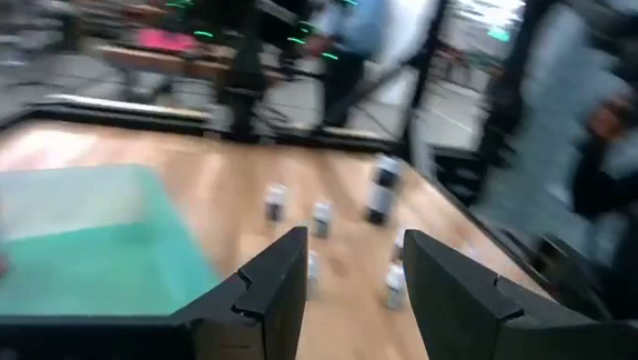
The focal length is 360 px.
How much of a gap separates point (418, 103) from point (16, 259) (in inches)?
27.59

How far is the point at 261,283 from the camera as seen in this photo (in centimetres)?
7.0

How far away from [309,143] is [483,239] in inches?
15.84

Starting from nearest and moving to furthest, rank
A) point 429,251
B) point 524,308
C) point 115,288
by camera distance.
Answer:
1. point 524,308
2. point 429,251
3. point 115,288

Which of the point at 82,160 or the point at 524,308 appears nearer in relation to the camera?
the point at 524,308

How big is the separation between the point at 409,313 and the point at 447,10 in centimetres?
58.3

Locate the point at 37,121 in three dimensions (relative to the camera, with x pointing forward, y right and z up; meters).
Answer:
(0.643, -0.496, 0.102)

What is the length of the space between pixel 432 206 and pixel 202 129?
0.46 m

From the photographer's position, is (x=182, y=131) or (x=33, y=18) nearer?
(x=182, y=131)

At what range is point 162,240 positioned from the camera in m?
0.36

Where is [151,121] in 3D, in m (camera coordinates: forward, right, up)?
(0.699, -0.321, 0.112)

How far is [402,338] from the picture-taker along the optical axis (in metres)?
0.32

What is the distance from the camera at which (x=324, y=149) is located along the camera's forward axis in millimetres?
793

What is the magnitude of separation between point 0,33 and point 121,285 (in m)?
4.65

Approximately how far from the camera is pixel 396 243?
0.47 metres

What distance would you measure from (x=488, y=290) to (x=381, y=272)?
0.35m

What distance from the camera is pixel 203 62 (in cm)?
150.3

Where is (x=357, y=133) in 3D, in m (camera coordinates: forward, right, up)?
(0.861, 0.093, 0.110)

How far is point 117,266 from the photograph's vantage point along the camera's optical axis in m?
0.35

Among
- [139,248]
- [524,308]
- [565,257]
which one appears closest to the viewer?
[524,308]

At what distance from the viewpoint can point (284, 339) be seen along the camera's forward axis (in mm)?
70

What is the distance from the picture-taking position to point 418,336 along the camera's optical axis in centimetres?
32.9

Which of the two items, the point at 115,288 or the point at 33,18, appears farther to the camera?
the point at 33,18
